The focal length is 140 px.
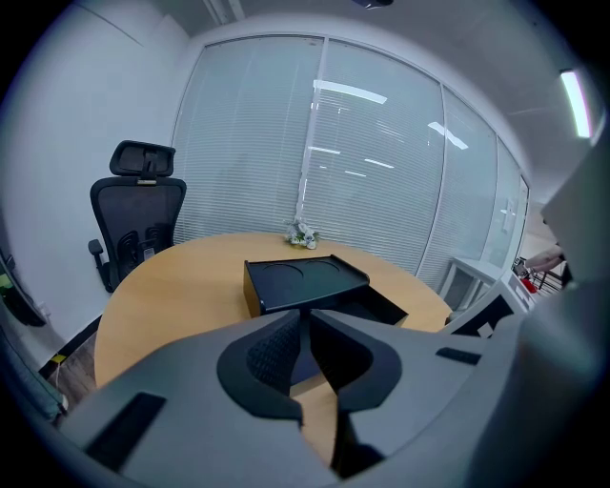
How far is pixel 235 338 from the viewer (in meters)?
0.063

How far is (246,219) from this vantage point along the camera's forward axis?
35.07 inches

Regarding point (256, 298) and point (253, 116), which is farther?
point (253, 116)

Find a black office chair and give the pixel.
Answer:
(141, 219)

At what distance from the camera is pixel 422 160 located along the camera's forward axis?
30.63 inches

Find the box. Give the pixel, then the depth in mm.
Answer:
(305,280), 252 mm

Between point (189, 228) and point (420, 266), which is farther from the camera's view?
point (420, 266)

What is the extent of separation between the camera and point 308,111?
70.7cm

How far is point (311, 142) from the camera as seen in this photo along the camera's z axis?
76.4 cm

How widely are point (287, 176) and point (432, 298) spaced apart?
899 mm

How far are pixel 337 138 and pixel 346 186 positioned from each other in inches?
11.98

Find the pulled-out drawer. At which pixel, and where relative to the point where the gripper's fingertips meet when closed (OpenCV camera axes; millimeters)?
[376, 307], offset (134, 74, 144)

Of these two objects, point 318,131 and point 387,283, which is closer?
point 387,283

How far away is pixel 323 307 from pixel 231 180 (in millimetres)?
926

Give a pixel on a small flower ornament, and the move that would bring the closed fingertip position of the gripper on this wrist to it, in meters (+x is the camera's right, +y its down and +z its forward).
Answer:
(302, 233), offset (-0.014, -0.093, 0.521)

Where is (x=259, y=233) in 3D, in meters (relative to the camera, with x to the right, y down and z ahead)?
(-0.243, -0.055, 0.767)

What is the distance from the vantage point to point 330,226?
0.910m

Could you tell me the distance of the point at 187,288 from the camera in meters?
0.249

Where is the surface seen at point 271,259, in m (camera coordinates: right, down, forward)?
(-0.108, 0.055, 0.466)

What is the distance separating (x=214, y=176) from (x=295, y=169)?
1.756 feet

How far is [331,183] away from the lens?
835 mm
